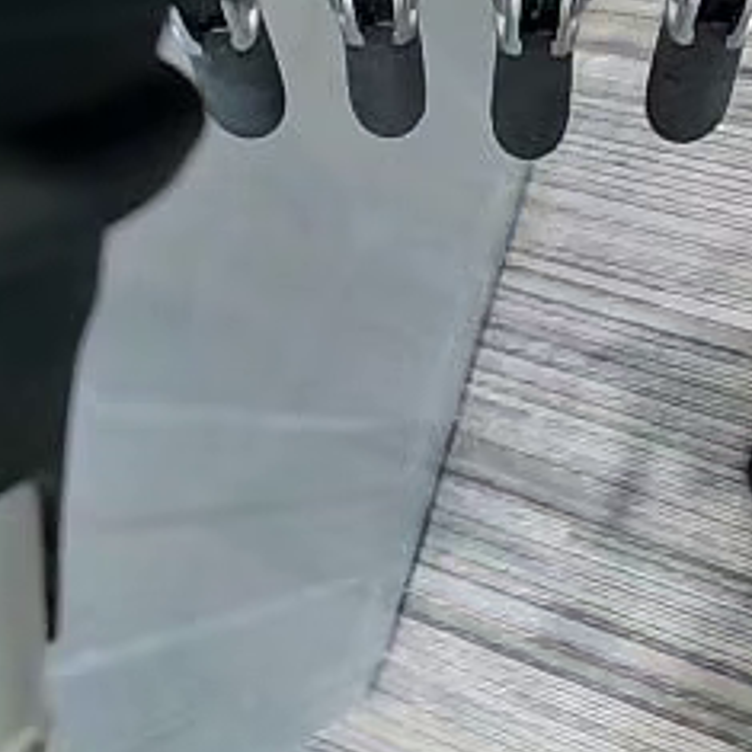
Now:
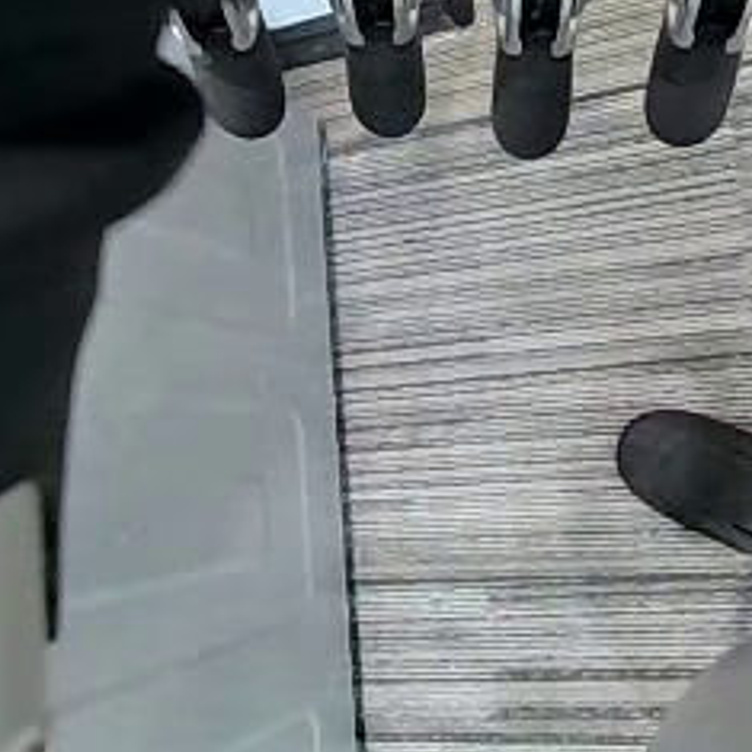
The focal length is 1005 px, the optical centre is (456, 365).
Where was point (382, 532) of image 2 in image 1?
[487, 433]
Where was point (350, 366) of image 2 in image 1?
[515, 264]
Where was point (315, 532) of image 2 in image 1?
[437, 413]
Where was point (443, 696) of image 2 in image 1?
[491, 603]
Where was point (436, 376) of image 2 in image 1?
[597, 306]
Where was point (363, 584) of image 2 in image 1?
[452, 473]
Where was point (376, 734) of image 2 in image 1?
[413, 612]
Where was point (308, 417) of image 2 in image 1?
[471, 301]
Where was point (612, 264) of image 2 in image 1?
out of view
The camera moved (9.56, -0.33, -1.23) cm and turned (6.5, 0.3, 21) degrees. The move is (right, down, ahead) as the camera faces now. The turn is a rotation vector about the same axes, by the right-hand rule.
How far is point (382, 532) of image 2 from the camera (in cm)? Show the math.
In image 1: (487, 433)
Lens distortion: small
With the camera's turn undone = (487, 433) rotated by (-6.5, -0.3, -21) degrees = (526, 531)
Parallax in x = 526 - 382 = 144 px
Pixels from centre = 526 - 456 = 70 px
Depth = (focal length * move right - pixels from centre * move ahead) / parallax = (1005 * 9.56 - 70 * (-1.23)) / 144 = (9607.8 - (-86.1)) / 144 = 9693.9 / 144 = 67.3 cm
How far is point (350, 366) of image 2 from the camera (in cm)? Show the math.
In image 1: (515, 264)
Lens distortion: small
With the camera's turn undone = (515, 264) rotated by (-6.5, -0.3, -21) degrees = (490, 362)
Parallax in x = 490 - 350 = 140 px
Pixels from centre = 490 - 456 = 34 px
Depth = (focal length * move right - pixels from centre * move ahead) / parallax = (1005 * 9.56 - 34 * (-1.23)) / 140 = (9607.8 - (-41.82)) / 140 = 9649.62 / 140 = 68.9 cm
